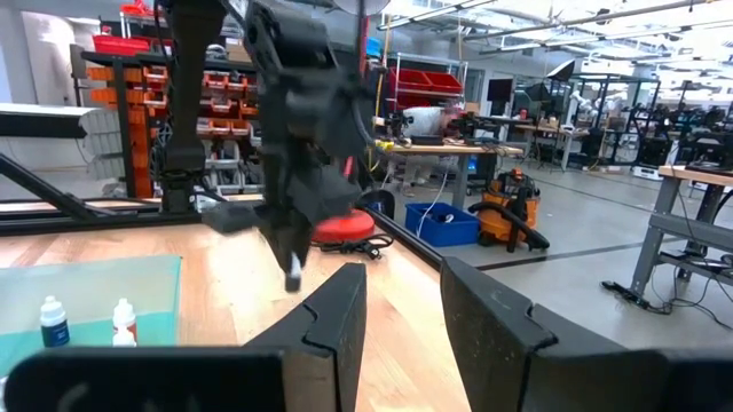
- Quick one: lateral offset from the jaws to the white cap at x=52, y=309? Reply in plain English.
- Best guess: 0.307 m to the left.
- How far does the hand have to reach forward to get level with the white cap at x=52, y=309? Reply in plain English.
- 0.191 m or so.
